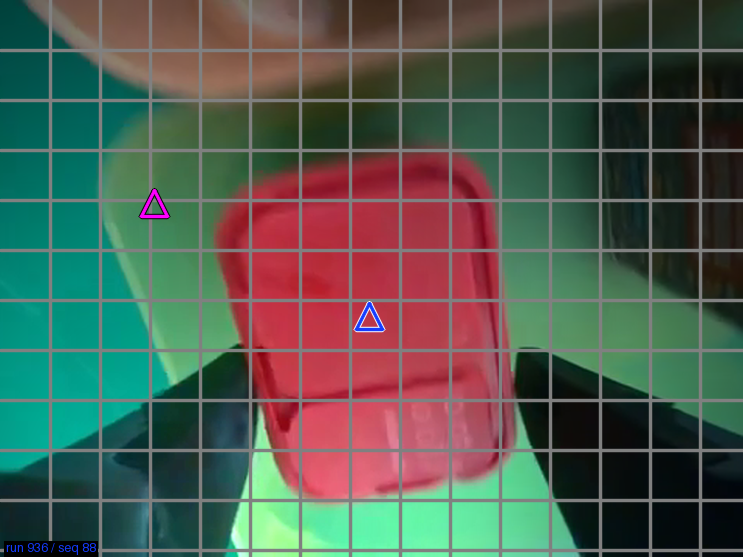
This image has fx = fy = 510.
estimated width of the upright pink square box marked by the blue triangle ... 5 centimetres.
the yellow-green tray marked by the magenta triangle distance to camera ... 17 centimetres.
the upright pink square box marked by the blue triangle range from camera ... 9 centimetres.
